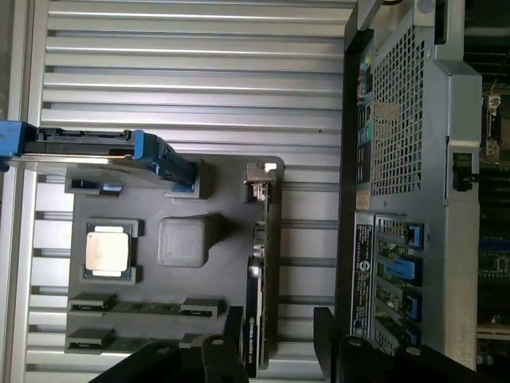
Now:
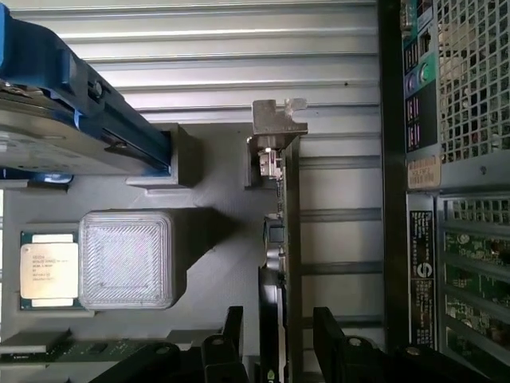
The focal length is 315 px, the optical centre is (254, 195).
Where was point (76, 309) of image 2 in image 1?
[123, 279]
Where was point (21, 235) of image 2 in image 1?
[87, 226]
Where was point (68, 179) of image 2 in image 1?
[120, 188]
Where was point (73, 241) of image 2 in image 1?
[123, 232]
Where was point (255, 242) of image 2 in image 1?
[248, 239]
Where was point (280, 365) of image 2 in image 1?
[257, 315]
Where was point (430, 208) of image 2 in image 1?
[371, 223]
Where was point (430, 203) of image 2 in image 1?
[371, 220]
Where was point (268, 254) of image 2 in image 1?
[254, 247]
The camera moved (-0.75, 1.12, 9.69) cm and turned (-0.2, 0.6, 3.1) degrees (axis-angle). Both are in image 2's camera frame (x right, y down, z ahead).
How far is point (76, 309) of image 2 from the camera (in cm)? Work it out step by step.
In image 1: (123, 279)
Lens distortion: small
With the camera's turn undone = (123, 279) rotated by (0.2, -0.6, -3.1) degrees = (124, 285)
Parallax in x = 124 - 76 = 48 px
Pixels from centre = 124 - 254 = -130 px
Depth = (focal length * move right - pixels from centre * move ahead) / parallax = (315 * (-0.75) - (-130) * 9.69) / 48 = (-236.25 - (-1259.7)) / 48 = 1023.45 / 48 = 21.3 cm
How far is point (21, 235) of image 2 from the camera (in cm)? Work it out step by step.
In image 1: (87, 226)
Lens distortion: small
With the camera's turn undone = (87, 226) rotated by (0.2, -0.6, -3.1) degrees = (85, 234)
Parallax in x = 85 - 21 = 64 px
Pixels from centre = 85 - 254 = -169 px
Depth = (focal length * move right - pixels from centre * move ahead) / parallax = (315 * (-0.75) - (-169) * 9.69) / 64 = (-236.25 - (-1637.61)) / 64 = 1401.36 / 64 = 21.9 cm
